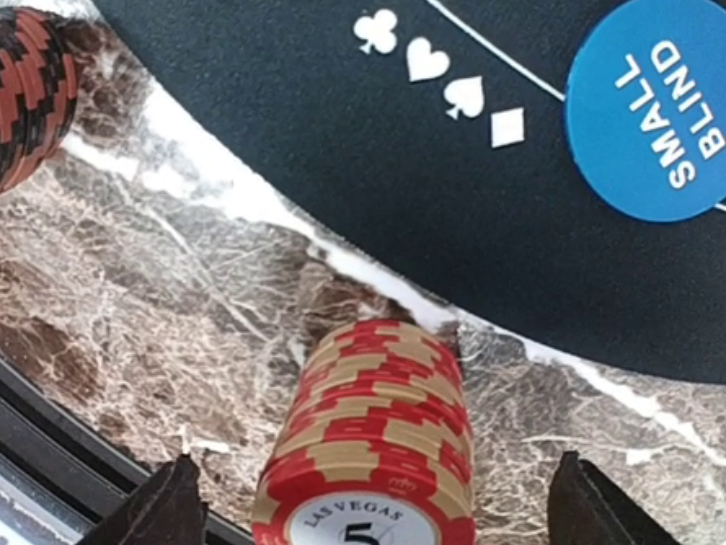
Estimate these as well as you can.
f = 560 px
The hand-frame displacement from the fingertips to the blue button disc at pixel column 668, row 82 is 2 inches to the right, 3 inches up and 2 inches forward.
